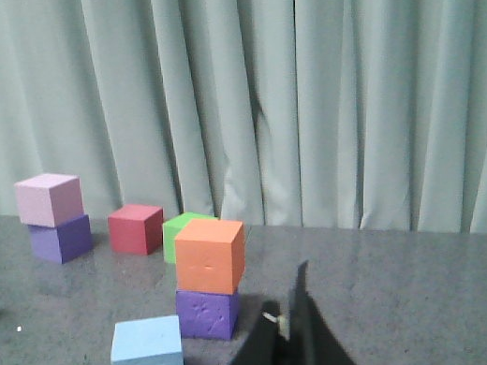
Question: Regarding the picture, is the top blue block located at (x=144, y=338) down or up from the large orange cube located at (x=209, y=246)?
Answer: down

Question: How should the gripper move sideways to get away from the top blue block located at (x=144, y=338): to the left or to the right?
Answer: right

Question: Moving the gripper left: does that take it toward the large orange cube located at (x=209, y=246)? Answer yes or no.
Answer: Yes.

